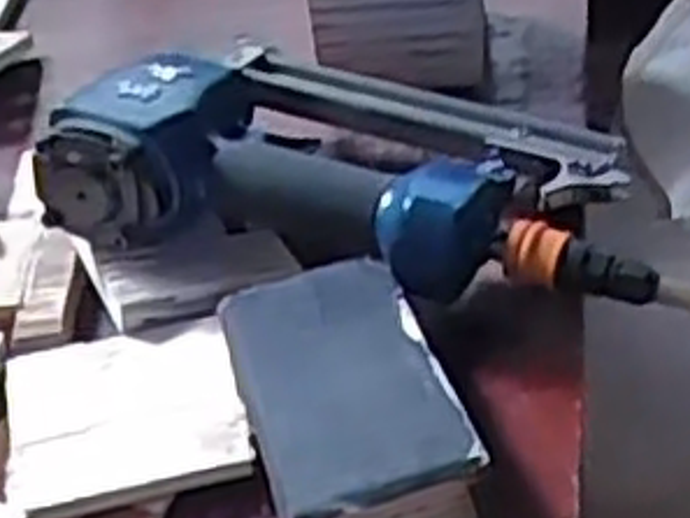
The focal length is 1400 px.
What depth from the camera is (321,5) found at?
0.740 m

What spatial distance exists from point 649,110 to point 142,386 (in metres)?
0.393

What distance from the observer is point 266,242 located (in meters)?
0.643

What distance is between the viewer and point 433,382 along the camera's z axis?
0.529 metres

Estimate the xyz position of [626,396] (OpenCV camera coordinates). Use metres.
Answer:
(0.158, 0.077, 0.777)

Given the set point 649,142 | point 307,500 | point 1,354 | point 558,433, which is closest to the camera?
point 307,500

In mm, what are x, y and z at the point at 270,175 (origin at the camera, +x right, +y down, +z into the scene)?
(-32, -37, 617)

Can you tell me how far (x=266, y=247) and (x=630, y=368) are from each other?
0.247 meters

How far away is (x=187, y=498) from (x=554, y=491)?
0.138m

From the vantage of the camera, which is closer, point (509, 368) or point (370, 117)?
point (509, 368)

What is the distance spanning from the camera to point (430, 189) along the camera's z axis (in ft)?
1.925

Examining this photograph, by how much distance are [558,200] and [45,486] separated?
0.248 metres

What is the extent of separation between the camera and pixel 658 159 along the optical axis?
0.864 metres

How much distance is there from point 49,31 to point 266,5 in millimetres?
141

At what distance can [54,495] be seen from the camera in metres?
0.540

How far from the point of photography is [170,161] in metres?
0.614

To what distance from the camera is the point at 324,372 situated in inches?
21.72

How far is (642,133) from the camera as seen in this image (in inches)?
33.34

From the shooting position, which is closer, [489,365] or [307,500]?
[307,500]

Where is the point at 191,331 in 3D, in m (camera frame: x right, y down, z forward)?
(-0.064, 0.030, 0.604)

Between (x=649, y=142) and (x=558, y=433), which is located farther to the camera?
(x=649, y=142)

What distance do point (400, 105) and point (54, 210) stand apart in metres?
0.170

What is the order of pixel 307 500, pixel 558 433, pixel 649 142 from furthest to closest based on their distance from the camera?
pixel 649 142
pixel 558 433
pixel 307 500
